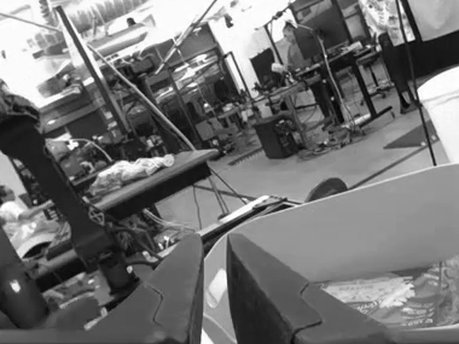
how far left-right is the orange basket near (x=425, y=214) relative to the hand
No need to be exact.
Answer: Taken left-right from the claw, the orange basket near (x=425, y=214) is located 0.23 meters right.
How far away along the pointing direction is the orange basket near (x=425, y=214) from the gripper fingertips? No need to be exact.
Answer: The orange basket near (x=425, y=214) lies ahead of the gripper tips, along the gripper axis, by 0.26 meters.
